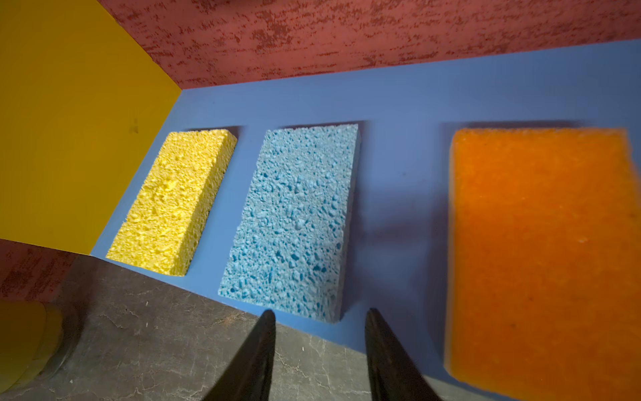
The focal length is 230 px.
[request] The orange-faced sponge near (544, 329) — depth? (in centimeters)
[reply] It's 8.6 centimeters away.
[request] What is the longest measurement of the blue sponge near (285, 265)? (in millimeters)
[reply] That's around 118 millimeters.
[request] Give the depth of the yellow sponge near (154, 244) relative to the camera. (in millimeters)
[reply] The camera is 174 millimeters from the yellow sponge near (154, 244).
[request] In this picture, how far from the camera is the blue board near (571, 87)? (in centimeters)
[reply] Maybe 13.9 centimeters.
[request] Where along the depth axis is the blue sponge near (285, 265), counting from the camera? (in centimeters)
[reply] I'd say 13.4 centimeters.
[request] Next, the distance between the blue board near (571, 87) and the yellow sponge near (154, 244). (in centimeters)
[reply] Somewhere around 30.2 centimeters.
